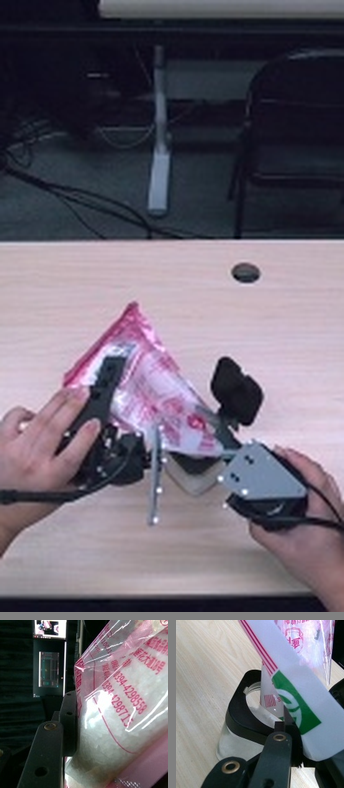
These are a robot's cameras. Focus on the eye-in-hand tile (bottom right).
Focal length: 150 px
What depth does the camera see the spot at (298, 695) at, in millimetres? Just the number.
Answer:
69
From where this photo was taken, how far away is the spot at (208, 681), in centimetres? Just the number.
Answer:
23.7
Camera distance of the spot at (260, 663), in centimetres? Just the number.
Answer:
31.6
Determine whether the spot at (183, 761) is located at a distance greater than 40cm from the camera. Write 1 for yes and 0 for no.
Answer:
0
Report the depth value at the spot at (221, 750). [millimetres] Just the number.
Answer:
169
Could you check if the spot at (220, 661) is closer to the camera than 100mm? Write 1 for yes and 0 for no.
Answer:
0
